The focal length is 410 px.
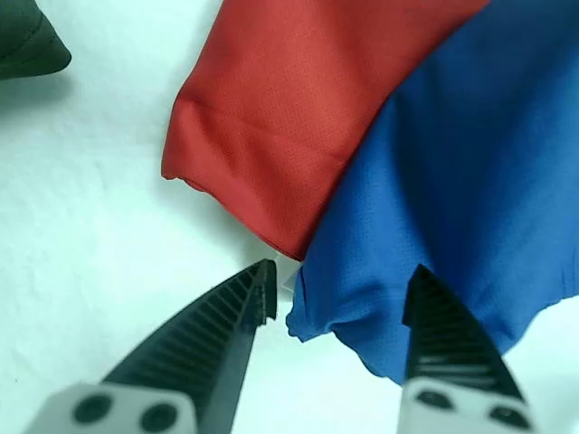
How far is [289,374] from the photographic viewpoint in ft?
0.797

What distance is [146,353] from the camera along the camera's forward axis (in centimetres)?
9.0

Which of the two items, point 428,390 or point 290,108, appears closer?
point 428,390

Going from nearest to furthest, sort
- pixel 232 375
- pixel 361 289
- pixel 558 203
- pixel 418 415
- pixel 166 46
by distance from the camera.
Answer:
1. pixel 418 415
2. pixel 232 375
3. pixel 558 203
4. pixel 361 289
5. pixel 166 46

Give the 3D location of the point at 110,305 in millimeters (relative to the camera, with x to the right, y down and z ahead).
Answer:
(-101, 47, 220)

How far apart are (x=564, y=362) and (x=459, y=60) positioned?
22.1 centimetres

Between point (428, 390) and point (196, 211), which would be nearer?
point (428, 390)

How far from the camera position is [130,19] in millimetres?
183

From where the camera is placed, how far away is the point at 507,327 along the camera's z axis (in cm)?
13.5

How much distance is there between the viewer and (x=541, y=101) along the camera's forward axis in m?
0.118

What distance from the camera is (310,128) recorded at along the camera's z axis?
0.556 feet

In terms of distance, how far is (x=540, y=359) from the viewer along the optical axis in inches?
10.15

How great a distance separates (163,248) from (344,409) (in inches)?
5.84

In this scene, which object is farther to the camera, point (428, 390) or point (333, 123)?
point (333, 123)

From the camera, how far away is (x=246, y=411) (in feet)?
0.810

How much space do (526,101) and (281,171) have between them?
9.2 cm

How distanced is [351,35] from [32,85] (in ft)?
0.478

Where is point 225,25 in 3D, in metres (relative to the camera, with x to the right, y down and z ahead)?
(-0.030, -0.078, 0.167)

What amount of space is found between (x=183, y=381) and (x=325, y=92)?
0.406 feet

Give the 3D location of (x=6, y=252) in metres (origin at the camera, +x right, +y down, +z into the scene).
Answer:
(-0.148, 0.018, 0.207)

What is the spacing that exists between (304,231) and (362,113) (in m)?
0.055

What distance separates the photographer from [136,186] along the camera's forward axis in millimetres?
204

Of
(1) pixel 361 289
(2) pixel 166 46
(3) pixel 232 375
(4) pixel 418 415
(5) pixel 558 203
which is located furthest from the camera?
(2) pixel 166 46
